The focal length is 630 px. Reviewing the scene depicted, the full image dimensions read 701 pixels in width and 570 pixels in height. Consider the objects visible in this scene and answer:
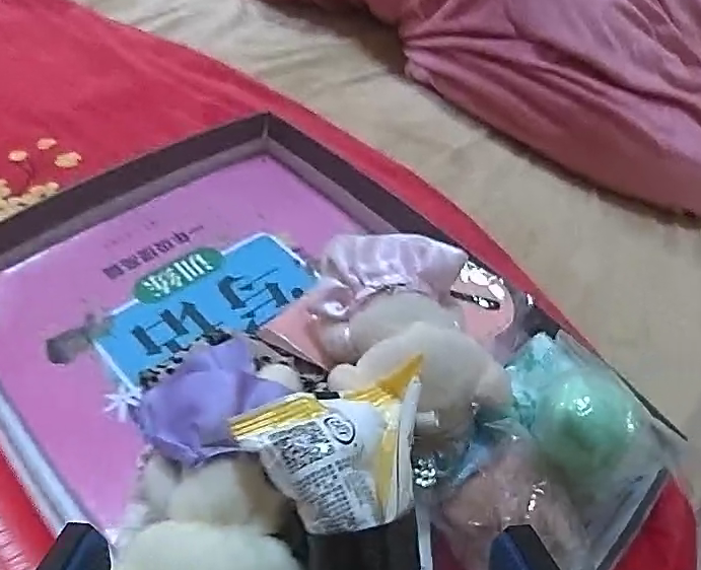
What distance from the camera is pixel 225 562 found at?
0.173m

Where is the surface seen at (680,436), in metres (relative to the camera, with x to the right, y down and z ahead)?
(0.156, 0.066, 0.259)

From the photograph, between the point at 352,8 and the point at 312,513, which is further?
the point at 352,8

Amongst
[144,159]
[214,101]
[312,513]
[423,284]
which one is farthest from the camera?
[214,101]

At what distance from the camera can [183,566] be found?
17.0 centimetres

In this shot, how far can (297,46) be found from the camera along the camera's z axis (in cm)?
54.7

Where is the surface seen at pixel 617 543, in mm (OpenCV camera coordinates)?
(110, 100, 222)

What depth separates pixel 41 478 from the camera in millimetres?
227

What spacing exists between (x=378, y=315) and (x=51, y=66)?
0.394 meters

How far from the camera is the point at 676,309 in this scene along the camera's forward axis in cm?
38.1

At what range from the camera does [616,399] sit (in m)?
0.215

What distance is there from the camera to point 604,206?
1.450 ft

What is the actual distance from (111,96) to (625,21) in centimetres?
40.8

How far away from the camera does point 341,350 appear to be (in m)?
0.239

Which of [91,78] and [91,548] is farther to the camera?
[91,78]

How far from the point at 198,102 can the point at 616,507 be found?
375mm

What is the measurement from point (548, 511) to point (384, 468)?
7.8 cm

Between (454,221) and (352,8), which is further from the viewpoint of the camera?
(352,8)

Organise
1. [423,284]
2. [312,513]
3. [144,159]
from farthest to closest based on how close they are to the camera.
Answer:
[144,159]
[423,284]
[312,513]

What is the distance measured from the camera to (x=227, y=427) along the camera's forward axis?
0.632 ft

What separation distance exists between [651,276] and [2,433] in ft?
1.293

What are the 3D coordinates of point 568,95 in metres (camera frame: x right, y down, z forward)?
(0.161, -0.142, 0.429)

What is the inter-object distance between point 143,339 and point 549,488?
191 millimetres
